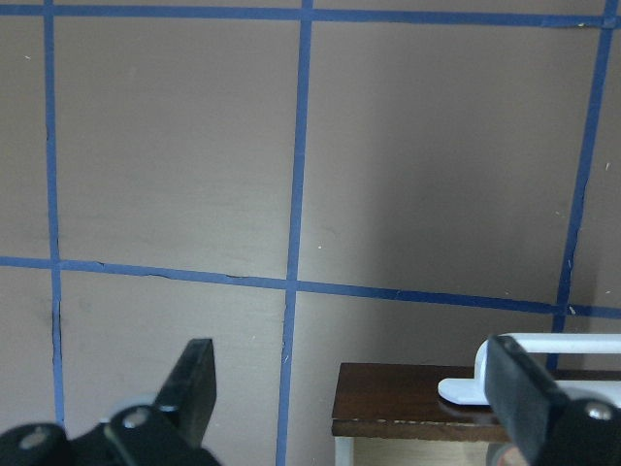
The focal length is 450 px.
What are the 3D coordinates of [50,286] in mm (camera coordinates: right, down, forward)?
(-266, 55, 451)

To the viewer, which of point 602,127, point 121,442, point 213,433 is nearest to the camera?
point 121,442

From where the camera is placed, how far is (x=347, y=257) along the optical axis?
410 mm

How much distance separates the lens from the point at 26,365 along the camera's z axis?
18.43 inches

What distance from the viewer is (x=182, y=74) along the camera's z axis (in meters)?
0.40

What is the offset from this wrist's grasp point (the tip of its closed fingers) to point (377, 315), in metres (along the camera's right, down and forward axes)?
(0.043, 0.037, 0.255)

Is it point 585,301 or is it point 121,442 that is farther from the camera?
point 585,301

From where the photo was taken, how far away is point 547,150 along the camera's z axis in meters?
0.38

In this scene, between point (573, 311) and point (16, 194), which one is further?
point (16, 194)

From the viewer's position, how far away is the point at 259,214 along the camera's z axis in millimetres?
414

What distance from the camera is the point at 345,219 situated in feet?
1.33

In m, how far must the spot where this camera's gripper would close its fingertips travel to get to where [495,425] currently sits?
0.11

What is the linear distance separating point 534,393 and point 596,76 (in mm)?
347

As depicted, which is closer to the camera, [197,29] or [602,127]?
[602,127]

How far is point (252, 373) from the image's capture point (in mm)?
438

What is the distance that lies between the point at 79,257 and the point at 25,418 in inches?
7.60

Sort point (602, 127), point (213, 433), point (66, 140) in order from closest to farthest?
point (602, 127), point (66, 140), point (213, 433)

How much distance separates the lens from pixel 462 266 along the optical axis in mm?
398

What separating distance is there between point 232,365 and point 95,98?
0.28 metres

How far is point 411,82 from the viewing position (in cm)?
38.1

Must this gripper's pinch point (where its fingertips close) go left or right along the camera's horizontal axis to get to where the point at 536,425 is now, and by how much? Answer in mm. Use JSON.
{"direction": "right", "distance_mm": 41}

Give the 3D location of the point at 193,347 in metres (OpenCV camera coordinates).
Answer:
(-0.037, 0.035, 0.136)

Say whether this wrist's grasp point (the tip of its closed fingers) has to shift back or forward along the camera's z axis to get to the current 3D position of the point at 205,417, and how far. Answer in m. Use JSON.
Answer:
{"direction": "back", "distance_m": 0.029}

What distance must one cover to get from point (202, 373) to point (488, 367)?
0.09 meters

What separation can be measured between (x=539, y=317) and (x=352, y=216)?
7.34 inches

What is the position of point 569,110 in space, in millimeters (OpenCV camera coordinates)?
(205, -99, 369)

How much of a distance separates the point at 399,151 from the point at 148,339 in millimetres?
299
